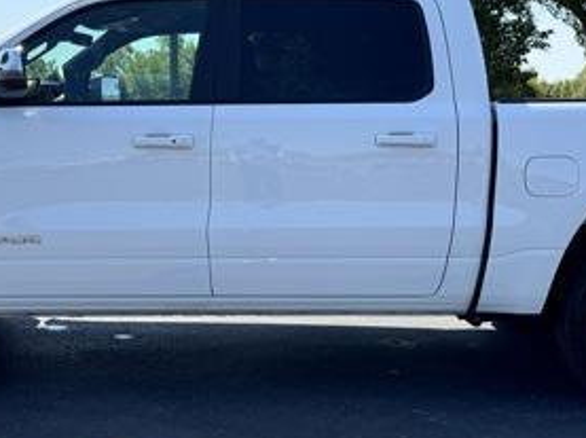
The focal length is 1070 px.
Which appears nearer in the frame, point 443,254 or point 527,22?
point 443,254

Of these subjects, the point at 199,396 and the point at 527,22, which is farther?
the point at 527,22

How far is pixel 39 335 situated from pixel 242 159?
2.36 meters

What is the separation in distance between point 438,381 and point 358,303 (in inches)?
36.1

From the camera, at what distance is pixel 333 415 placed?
5.14m

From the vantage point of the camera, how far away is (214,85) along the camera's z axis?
508cm

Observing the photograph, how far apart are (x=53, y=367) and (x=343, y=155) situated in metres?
2.14

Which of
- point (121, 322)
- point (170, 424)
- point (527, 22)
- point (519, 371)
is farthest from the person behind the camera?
point (527, 22)

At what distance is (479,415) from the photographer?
204 inches

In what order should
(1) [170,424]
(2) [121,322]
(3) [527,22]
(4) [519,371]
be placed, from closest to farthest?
1. (1) [170,424]
2. (4) [519,371]
3. (2) [121,322]
4. (3) [527,22]

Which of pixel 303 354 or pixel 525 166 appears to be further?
pixel 303 354

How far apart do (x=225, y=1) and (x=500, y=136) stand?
4.85 ft

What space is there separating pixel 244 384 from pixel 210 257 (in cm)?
97

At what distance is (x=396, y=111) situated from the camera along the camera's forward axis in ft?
16.5

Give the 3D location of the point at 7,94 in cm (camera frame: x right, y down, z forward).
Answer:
(-131, -57, 487)

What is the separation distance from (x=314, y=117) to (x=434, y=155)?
592 mm

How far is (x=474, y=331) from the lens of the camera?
7.07m

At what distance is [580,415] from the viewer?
5.20 meters

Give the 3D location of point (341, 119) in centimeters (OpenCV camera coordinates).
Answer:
(23, -47, 500)

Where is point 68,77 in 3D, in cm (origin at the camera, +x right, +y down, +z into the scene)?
(-108, -68, 509)

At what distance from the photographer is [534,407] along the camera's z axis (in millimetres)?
5330

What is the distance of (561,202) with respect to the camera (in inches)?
199

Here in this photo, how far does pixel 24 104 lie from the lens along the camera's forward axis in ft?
16.4
